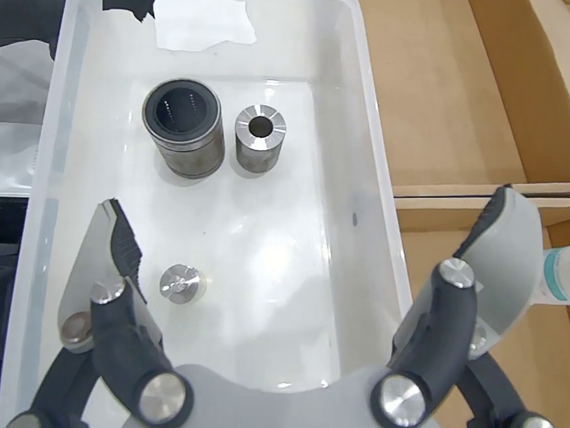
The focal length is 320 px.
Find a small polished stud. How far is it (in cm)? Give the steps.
Location: (179, 284)
Opposite edges: (165, 271), (199, 297)
Size in pixels = √((199 − 165)² + (297 − 271)²) = 43 px
Physical size ≈ 3.3 cm
Depth = focal length × physical size / size in pixels = 320 × 3.3 / 43 = 24.6 cm
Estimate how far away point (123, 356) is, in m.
0.070
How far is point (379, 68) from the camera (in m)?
0.339
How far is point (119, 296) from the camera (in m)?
0.080
